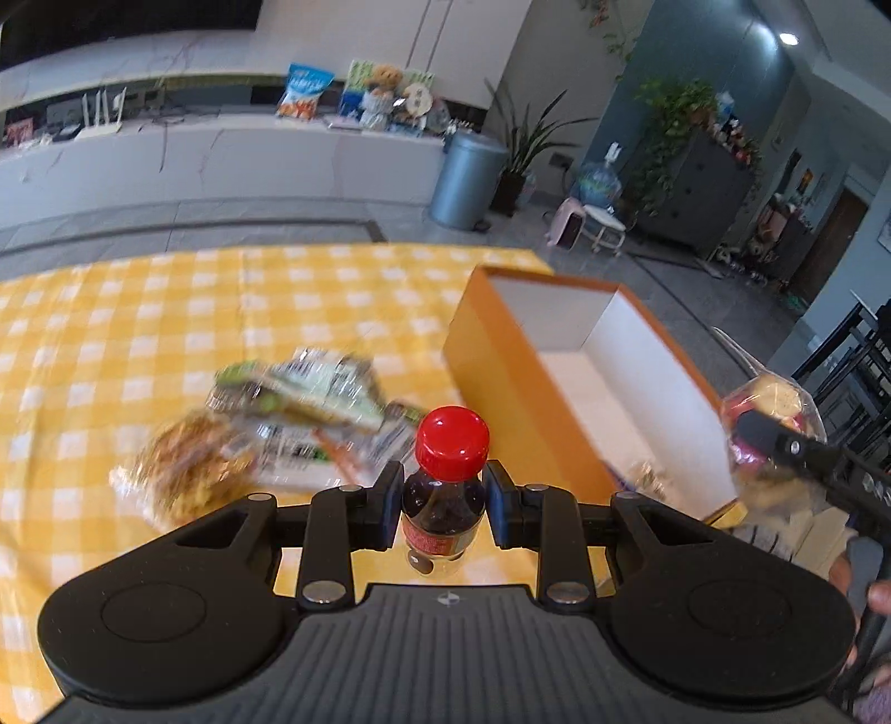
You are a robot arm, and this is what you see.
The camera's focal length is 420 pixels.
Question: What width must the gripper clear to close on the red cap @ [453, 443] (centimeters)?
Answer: 2.1

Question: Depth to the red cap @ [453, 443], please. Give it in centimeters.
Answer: 11.6

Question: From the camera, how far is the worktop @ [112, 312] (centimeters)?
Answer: 34.3

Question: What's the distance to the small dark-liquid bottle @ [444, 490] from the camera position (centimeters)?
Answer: 11.7

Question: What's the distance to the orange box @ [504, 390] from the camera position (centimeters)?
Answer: 33.4

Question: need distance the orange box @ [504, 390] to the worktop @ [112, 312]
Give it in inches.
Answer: 16.7

